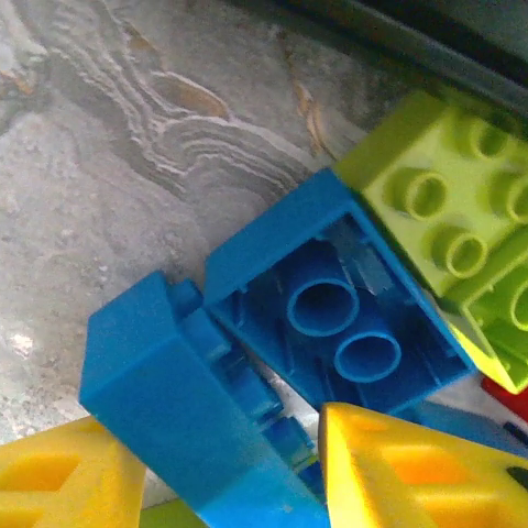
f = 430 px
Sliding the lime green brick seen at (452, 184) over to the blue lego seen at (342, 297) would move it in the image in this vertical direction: down.
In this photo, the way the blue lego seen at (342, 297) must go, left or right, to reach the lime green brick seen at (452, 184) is right.
